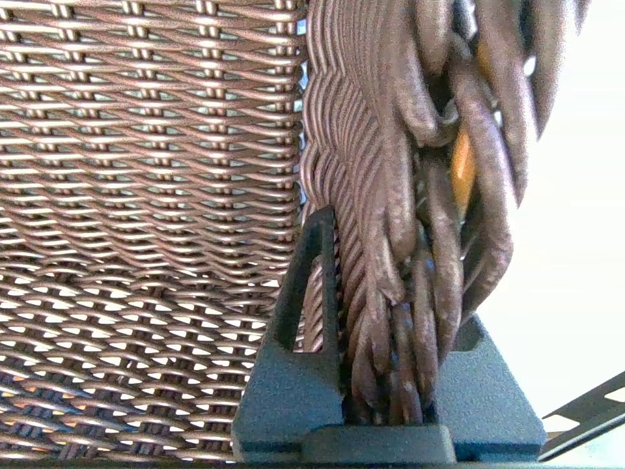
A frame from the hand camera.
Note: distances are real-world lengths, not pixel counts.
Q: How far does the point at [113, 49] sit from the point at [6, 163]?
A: 92 millimeters
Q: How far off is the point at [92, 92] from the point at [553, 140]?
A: 210 millimeters
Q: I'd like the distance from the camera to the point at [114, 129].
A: 206 millimeters
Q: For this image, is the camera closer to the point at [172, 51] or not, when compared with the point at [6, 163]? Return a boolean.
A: true
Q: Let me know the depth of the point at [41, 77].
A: 195 millimeters
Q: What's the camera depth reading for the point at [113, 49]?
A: 186 millimeters
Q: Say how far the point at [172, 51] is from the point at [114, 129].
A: 50 millimeters
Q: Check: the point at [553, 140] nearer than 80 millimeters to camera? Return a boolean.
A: false
